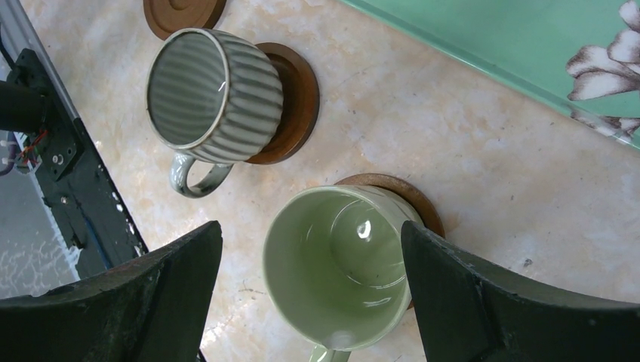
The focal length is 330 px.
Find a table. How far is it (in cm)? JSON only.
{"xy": [468, 151], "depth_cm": 23.3}
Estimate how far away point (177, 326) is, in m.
0.101
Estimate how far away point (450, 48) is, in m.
0.233
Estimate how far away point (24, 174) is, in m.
0.471
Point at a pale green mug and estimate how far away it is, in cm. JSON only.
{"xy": [336, 272], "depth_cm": 24.8}
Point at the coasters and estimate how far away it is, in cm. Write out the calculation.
Location: (298, 99)
Edge pixels: (279, 162), (290, 48)
Span in pixels = √((290 − 279)² + (162 − 48)²) = 115 px
True span ≈ 10.0 cm
Depth = focal length × true span / span in pixels = 330 × 10.0 / 115 = 28.7 cm
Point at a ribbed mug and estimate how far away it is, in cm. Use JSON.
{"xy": [214, 93], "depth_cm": 29.3}
